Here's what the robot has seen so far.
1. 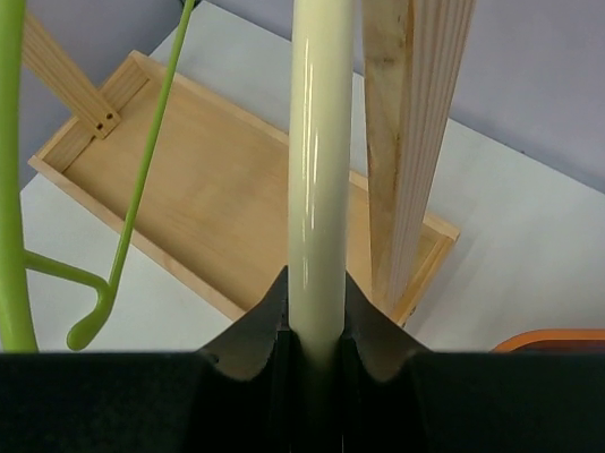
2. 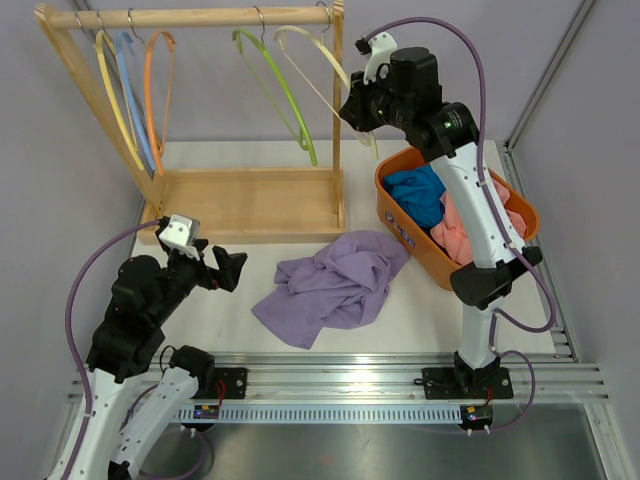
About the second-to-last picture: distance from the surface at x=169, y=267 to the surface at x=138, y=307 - 8.9 centimeters
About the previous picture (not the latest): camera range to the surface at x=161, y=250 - 57.3 centimeters
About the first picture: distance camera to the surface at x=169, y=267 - 56.4 centimeters
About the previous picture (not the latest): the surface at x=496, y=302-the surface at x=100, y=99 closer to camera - the surface at x=496, y=302
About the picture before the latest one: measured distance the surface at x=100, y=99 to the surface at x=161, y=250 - 27.1 centimeters
